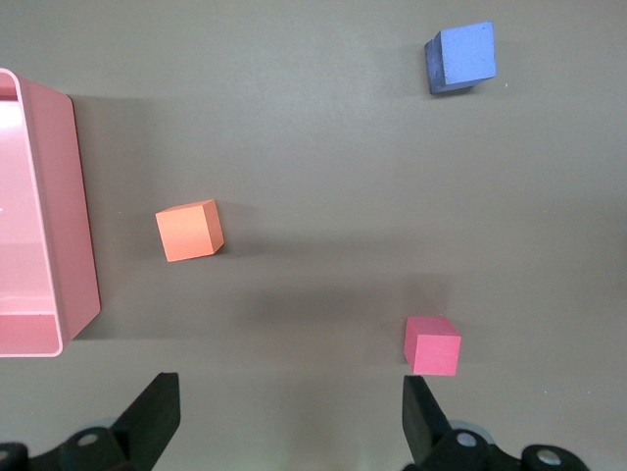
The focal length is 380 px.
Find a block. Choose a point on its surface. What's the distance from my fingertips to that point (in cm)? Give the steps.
Where the fingertips would meet: at (292, 383), depth: about 16.4 cm
Block: at (460, 53), depth: about 42.2 cm
Forward = object depth - fingertip depth = 42.2 - 16.4 = 25.8 cm
Right of the fingertips: about 17.2 cm
Down from the fingertips: about -27.0 cm
Straight-line distance = sqrt(forward^2 + right^2 + down^2) = sqrt(25.8^2 + 17.2^2 + (-27.0)^2) = 41.1 cm
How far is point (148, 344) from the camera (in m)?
0.558
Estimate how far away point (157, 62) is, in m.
0.474
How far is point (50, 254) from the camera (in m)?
0.425
